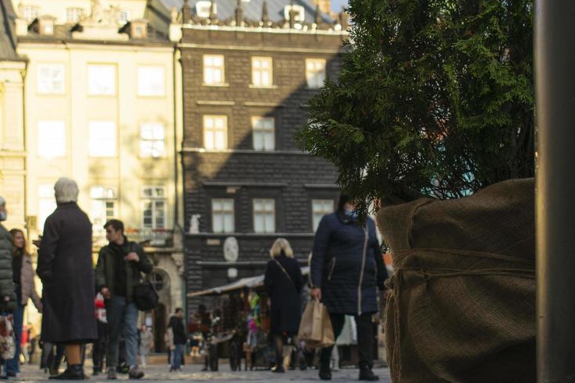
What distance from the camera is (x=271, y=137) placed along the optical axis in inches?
2194

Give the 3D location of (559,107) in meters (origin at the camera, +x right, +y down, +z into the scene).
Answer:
(1.07, -0.33, 5.88)

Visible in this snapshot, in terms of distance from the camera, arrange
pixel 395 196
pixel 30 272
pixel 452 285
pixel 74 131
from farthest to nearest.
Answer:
pixel 74 131
pixel 30 272
pixel 395 196
pixel 452 285

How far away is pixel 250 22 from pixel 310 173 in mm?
6082

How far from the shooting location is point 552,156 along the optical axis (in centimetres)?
596

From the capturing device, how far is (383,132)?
8925 mm

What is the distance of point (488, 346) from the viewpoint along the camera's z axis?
7.19m

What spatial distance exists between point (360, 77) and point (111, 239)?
19.9 ft

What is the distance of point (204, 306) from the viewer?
166 ft

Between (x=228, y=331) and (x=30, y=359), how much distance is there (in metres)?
10.6

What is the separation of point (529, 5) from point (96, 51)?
4581 cm

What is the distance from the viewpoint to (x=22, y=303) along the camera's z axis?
16153 millimetres

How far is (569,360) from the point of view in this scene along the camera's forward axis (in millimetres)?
5778

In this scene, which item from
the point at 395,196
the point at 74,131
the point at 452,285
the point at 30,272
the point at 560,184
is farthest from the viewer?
the point at 74,131

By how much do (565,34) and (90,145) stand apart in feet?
159

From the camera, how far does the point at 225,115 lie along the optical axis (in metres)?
55.1

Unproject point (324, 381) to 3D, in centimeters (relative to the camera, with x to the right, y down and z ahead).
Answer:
(37, 186, 1459)

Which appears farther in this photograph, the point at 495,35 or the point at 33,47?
the point at 33,47

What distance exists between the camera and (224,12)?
2446 inches

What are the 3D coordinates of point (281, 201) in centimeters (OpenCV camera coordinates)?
(-23, 38, 5526)

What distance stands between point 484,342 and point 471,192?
199cm

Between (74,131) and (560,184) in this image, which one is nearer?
(560,184)

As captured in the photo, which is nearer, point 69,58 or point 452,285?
point 452,285
